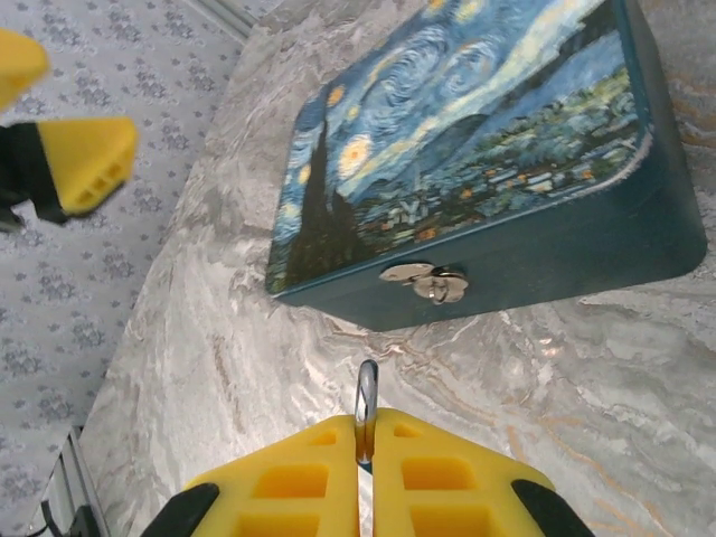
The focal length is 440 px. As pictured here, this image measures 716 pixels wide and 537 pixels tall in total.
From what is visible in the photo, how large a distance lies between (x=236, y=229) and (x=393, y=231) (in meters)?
0.34

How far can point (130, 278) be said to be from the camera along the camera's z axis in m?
0.71

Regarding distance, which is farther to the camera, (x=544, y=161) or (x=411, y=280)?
(x=411, y=280)

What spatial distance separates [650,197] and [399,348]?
150 millimetres

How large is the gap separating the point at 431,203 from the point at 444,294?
0.145 ft

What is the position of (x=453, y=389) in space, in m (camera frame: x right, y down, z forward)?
(0.045, 0.057, 0.207)

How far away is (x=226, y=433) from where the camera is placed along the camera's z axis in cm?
34.0

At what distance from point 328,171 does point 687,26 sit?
169 millimetres

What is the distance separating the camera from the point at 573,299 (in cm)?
18.1

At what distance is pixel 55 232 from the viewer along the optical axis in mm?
637

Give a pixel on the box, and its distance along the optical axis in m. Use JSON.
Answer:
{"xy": [470, 144], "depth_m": 0.149}

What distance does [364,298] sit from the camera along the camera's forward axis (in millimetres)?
202

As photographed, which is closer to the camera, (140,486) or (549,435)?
(549,435)

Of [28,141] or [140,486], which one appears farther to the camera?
[140,486]

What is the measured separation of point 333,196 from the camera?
0.663 feet

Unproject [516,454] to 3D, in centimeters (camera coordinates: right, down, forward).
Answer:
(6.3, 7.5, 17.5)

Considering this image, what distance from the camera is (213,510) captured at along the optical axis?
0.06 metres

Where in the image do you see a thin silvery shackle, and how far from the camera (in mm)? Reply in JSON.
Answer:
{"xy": [366, 392], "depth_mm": 88}

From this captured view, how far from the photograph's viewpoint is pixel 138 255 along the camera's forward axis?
71.1cm
